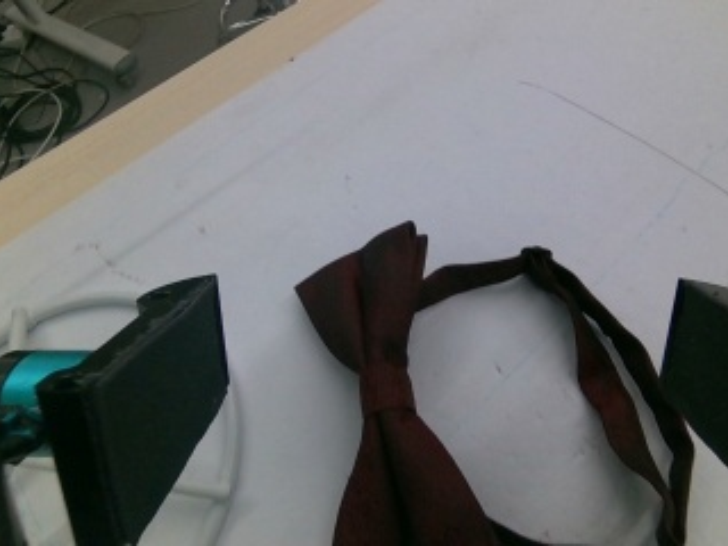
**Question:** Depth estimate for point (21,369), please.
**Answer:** Maybe 7.4 centimeters.

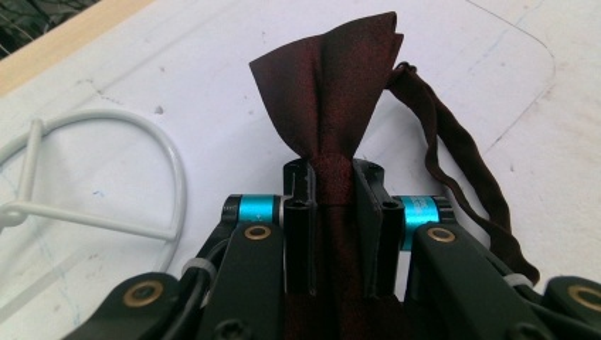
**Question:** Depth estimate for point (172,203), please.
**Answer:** Maybe 16.4 centimeters.

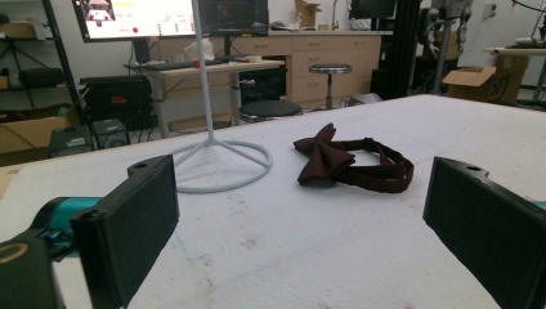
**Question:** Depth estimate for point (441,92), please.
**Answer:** Maybe 344.5 centimeters.

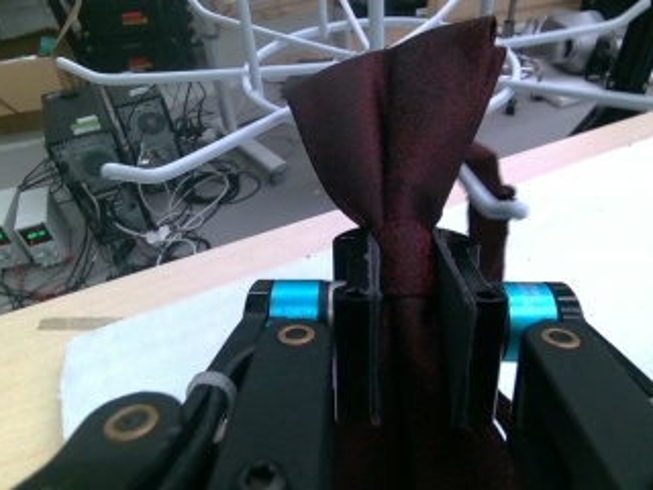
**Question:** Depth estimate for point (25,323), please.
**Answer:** Maybe 38.0 centimeters.

